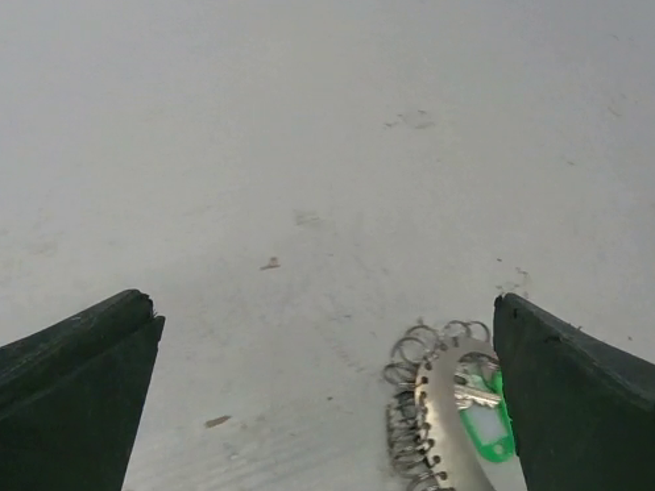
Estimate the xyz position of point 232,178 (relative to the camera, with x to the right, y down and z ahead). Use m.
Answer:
(-0.059, -0.042, 0.356)

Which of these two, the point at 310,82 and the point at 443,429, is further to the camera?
the point at 310,82

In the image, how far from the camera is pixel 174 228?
1.091ft

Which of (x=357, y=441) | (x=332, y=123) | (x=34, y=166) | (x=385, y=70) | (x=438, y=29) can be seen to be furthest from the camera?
(x=438, y=29)

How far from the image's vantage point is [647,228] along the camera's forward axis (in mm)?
399

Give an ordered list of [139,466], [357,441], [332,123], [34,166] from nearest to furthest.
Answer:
[139,466]
[357,441]
[34,166]
[332,123]

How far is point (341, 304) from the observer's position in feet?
1.077

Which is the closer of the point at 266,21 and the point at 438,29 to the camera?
the point at 266,21

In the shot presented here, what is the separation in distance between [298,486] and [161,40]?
1.005 ft

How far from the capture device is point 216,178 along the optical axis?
35.4 cm

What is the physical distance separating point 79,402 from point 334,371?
210mm

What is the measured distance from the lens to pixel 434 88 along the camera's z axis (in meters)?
0.427

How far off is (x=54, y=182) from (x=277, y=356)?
0.165 m

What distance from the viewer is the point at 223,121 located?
0.376 metres

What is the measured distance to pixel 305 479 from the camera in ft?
0.919

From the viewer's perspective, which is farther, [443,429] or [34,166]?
[34,166]

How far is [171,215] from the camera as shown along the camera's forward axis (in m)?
0.336

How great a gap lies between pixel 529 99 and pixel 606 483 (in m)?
0.406

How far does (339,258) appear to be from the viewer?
34.3 cm

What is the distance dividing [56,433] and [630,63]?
534 millimetres

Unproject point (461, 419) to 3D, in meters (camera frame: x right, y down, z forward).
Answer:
(0.073, 0.094, 0.308)

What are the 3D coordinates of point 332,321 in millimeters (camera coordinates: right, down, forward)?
(3, 43, 322)

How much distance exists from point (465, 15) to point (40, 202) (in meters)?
0.362
